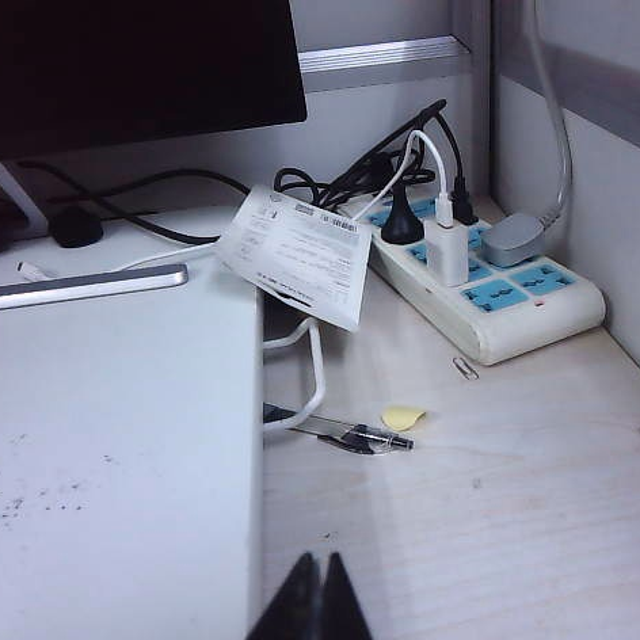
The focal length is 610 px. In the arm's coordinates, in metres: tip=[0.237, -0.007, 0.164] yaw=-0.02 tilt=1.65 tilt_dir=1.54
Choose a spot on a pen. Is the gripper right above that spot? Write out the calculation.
Pen: pixel (343, 433)
Where the gripper would land: below the picture
Gap right in the picture ≈ -0.034 m
Gap up in the picture ≈ 0.243 m
Picture right, in the arm's axes = (cos(yaw), sin(yaw)) = (cos(-0.02), sin(-0.02)) = (1.000, -0.020)
Picture up, in the arm's axes = (-sin(yaw), cos(yaw)) = (0.020, 1.000)
Move = gap right · picture right + gap up · picture up = -0.034 · (1.000, -0.020) + 0.243 · (0.020, 1.000) = (-0.029, 0.244) m
Goal = tip + move = (0.237, -0.007) + (-0.029, 0.244) = (0.208, 0.237) m
Length of the move = √((-0.029)² + 0.244²) = 0.246 m
Lined up (within 0.02 m)? 0.246 ≥ 0.02, so no
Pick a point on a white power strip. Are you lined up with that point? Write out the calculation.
White power strip: pixel (494, 285)
Where the gripper would land: below the picture
Gap right in the picture ≈ 0.076 m
Gap up in the picture ≈ 0.351 m
Picture right, in the arm's axes = (cos(yaw), sin(yaw)) = (cos(-0.02), sin(-0.02)) = (1.000, -0.020)
Picture up, in the arm's axes = (-sin(yaw), cos(yaw)) = (0.020, 1.000)
Move = gap right · picture right + gap up · picture up = 0.076 · (1.000, -0.020) + 0.351 · (0.020, 1.000) = (0.083, 0.349) m
Goal = tip + move = (0.237, -0.007) + (0.083, 0.349) = (0.320, 0.342) m
Length of the move = √(0.083² + 0.349²) = 0.359 m
Lined up (within 0.02 m)? 0.359 ≥ 0.02, so no
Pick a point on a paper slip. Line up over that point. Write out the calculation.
Paper slip: pixel (297, 250)
Where the gripper would land: below the picture
Gap right in the picture ≈ -0.062 m
Gap up in the picture ≈ 0.340 m
Picture right, in the arm's axes = (cos(yaw), sin(yaw)) = (cos(-0.02), sin(-0.02)) = (1.000, -0.020)
Picture up, in the arm's axes = (-sin(yaw), cos(yaw)) = (0.020, 1.000)
Move = gap right · picture right + gap up · picture up = -0.062 · (1.000, -0.020) + 0.340 · (0.020, 1.000) = (-0.055, 0.341) m
Goal = tip + move = (0.237, -0.007) + (-0.055, 0.341) = (0.182, 0.334) m
Length of the move = √((-0.055)² + 0.341²) = 0.345 m
Lined up already (within 0.02 m)? 0.345 ≥ 0.02, so no
